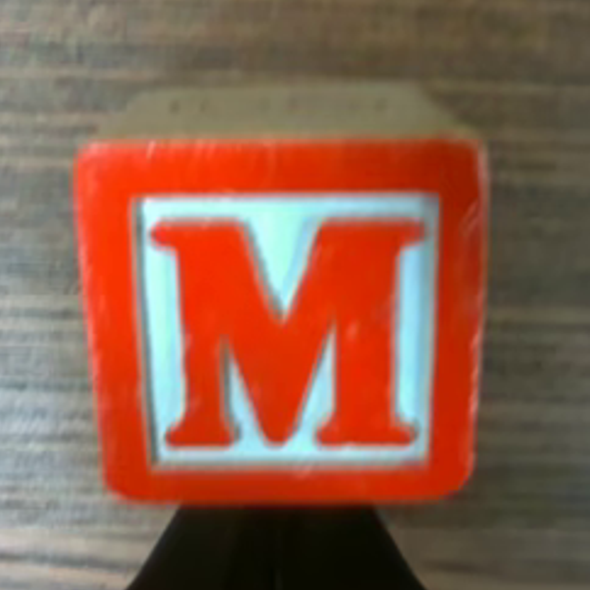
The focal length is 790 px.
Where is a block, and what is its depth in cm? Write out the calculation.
Pixel: (286, 201)
Edge pixels: (84, 293), (483, 293)
Size in the image = 483 - 84 = 399 px
Actual size: about 3.1 cm
Depth = focal length * actual size / size in the image = 790 * 3.1 / 399 = 6.1 cm
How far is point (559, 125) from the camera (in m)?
0.086
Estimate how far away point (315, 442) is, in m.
0.065
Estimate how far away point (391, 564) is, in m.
0.062
